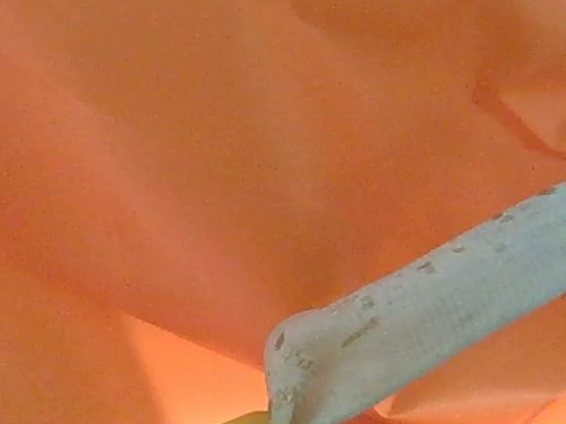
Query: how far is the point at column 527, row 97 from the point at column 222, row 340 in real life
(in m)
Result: 0.069 meters or so.
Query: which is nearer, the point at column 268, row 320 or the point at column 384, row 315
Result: The closer one is the point at column 384, row 315.
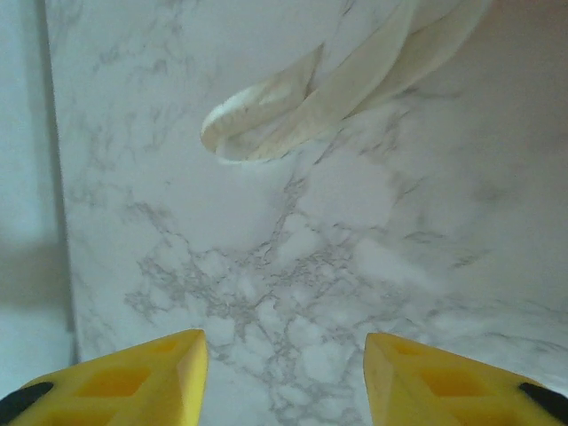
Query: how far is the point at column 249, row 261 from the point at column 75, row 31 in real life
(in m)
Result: 0.394 meters or so.
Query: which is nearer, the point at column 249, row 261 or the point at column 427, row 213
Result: The closer one is the point at column 427, row 213.
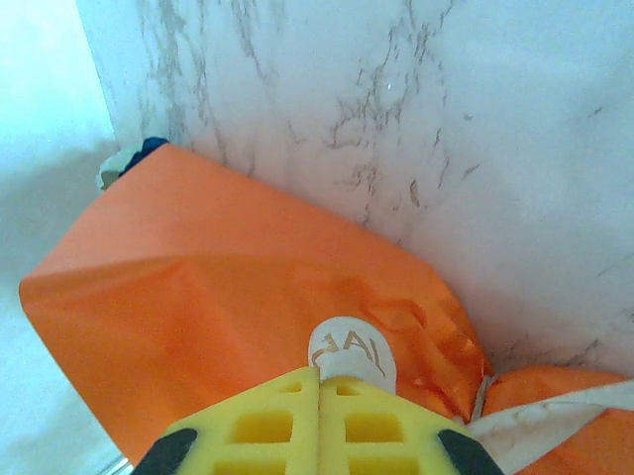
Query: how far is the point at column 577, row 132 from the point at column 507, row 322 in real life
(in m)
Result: 0.101 meters or so.
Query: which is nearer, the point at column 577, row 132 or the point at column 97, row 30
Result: The closer one is the point at column 577, row 132.
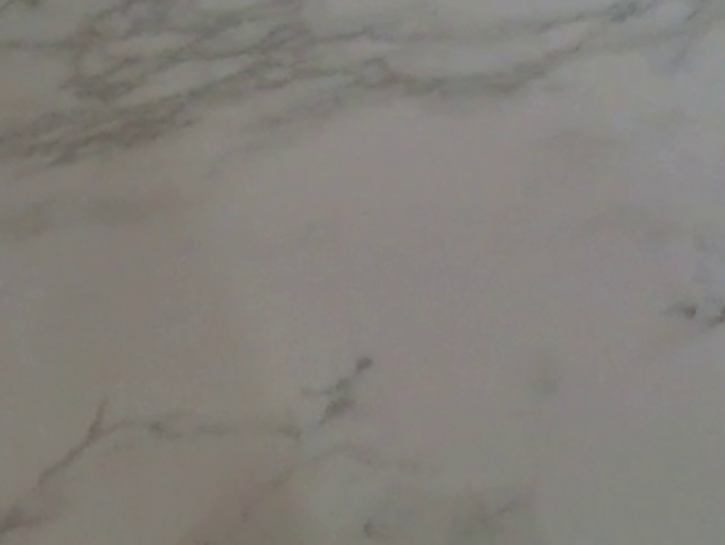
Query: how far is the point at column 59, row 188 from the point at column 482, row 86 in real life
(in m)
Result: 0.110 meters or so.
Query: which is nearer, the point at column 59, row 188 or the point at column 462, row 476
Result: The closer one is the point at column 462, row 476.
